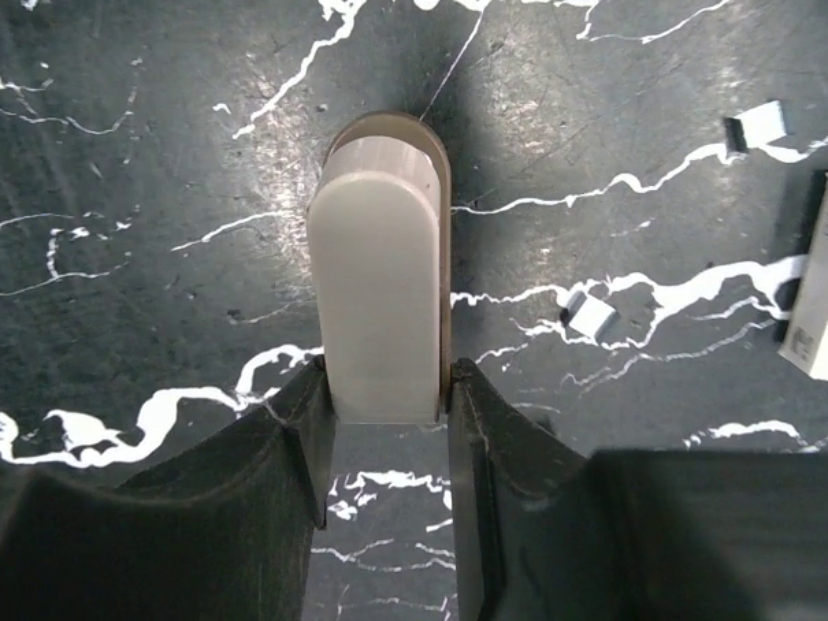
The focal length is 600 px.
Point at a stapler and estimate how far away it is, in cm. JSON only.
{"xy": [379, 257], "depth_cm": 9.9}
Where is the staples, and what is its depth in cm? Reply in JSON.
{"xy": [590, 315], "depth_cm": 17.8}
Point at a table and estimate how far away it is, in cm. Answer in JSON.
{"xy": [48, 144], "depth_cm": 16.5}
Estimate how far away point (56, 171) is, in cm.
16.7
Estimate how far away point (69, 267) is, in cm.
17.7
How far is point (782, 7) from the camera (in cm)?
14.7
